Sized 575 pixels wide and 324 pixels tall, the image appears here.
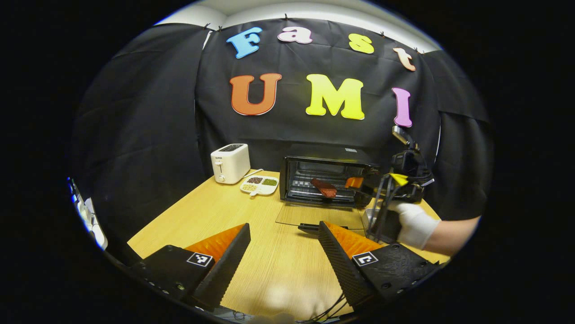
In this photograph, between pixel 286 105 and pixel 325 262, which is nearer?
pixel 325 262

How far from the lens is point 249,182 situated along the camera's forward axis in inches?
23.37

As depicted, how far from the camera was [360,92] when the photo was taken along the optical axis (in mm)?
611

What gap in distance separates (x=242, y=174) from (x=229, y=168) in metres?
0.09

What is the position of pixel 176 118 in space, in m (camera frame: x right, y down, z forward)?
(-0.600, -0.298, 0.575)

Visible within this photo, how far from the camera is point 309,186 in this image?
51.2 cm

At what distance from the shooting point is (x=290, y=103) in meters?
0.68

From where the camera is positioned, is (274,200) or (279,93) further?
(279,93)

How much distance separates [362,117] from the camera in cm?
65.0

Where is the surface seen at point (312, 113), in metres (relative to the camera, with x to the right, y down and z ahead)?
(0.138, -0.310, 0.689)

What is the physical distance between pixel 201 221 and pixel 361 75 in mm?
1061

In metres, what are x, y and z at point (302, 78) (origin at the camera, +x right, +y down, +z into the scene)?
(0.088, -0.528, 0.634)

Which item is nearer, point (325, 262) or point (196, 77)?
point (325, 262)

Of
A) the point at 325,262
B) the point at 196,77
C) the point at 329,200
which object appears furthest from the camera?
the point at 196,77

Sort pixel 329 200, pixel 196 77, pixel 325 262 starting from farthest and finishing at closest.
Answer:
pixel 196 77
pixel 329 200
pixel 325 262

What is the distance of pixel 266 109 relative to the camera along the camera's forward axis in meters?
0.70

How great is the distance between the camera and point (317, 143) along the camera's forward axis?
0.73 metres

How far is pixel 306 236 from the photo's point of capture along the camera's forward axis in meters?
0.34

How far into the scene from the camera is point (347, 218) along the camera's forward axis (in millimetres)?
407

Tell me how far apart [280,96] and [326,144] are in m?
0.38

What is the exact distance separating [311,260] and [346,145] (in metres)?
0.64

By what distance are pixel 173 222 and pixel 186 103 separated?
0.71 metres

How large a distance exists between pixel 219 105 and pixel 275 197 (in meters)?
0.64
